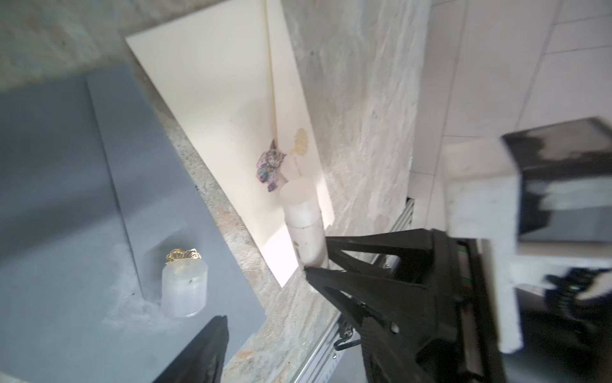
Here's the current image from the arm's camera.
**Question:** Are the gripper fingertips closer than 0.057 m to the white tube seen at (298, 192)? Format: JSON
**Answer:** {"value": false}

